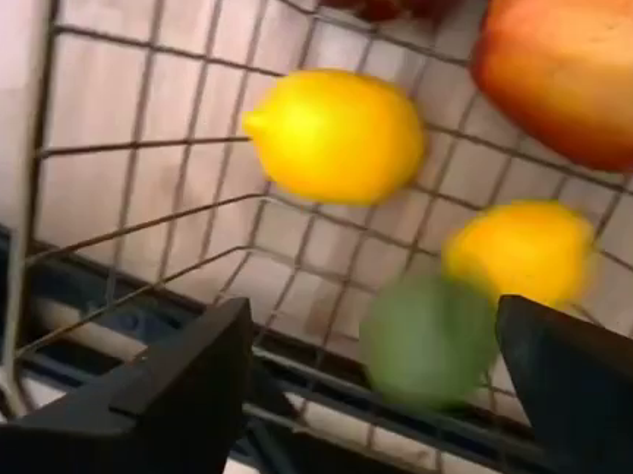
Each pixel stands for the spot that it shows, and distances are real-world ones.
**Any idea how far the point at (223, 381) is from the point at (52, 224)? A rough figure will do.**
Somewhere around 9 inches.

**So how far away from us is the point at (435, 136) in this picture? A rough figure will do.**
That's 8 inches.

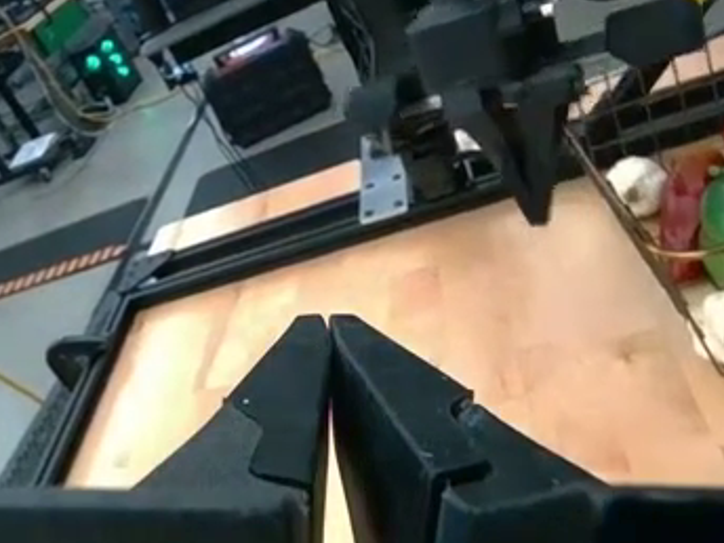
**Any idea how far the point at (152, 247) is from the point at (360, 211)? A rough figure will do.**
Somewhere around 12 inches.

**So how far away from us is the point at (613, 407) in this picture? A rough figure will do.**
That's 18 inches.

